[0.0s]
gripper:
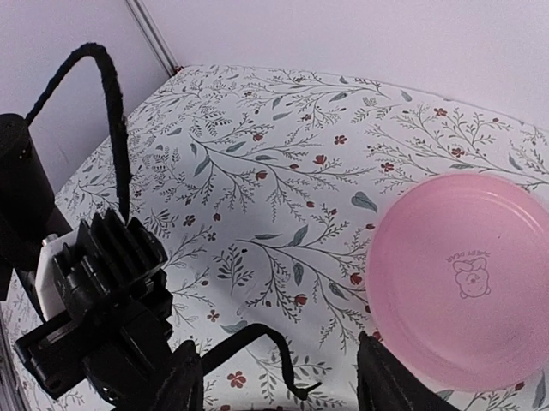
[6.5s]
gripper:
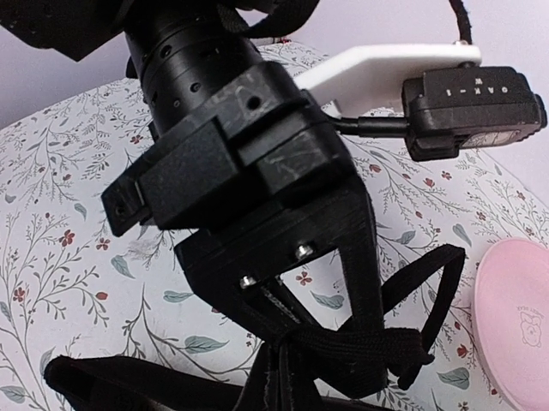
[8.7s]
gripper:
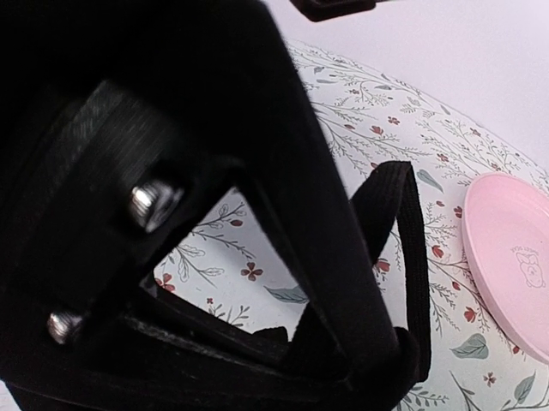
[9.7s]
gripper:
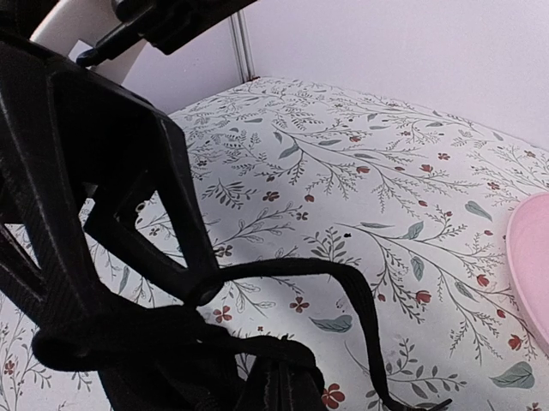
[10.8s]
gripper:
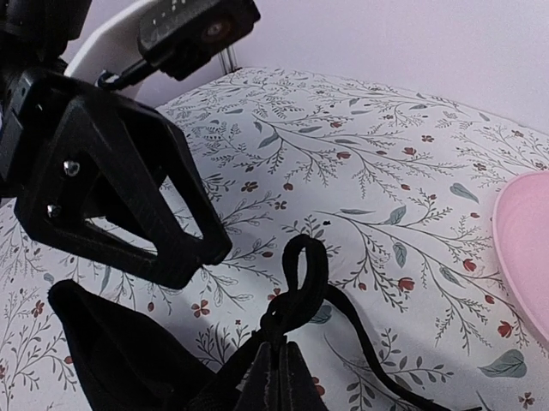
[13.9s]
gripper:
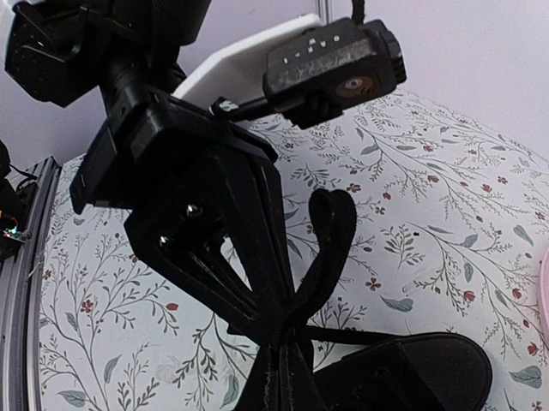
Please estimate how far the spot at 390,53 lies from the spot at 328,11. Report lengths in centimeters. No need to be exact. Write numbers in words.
Seventy centimetres.

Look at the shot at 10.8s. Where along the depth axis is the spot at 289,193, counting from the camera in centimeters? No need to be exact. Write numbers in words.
Twenty-seven centimetres.

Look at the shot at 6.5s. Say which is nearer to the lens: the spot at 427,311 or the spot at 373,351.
The spot at 373,351.

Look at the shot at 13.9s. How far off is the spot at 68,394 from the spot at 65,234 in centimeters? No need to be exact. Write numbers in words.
Twenty-two centimetres.

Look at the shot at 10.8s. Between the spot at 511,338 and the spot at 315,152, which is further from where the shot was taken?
The spot at 315,152.

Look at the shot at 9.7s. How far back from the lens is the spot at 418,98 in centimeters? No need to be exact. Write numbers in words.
Forty-three centimetres.

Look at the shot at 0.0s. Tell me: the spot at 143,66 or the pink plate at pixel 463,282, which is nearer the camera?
The pink plate at pixel 463,282.

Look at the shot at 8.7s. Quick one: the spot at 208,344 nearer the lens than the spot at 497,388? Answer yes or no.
Yes.

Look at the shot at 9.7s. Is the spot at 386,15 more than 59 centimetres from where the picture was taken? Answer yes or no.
No.

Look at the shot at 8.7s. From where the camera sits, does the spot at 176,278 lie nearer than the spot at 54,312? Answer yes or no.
No.

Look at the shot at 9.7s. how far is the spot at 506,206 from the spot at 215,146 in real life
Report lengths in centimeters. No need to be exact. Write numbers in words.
Thirty-seven centimetres.

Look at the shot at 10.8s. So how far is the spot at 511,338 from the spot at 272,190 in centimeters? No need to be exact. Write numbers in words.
Twenty-three centimetres.

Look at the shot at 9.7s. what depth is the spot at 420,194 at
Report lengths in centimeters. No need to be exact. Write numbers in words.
Twenty-six centimetres.

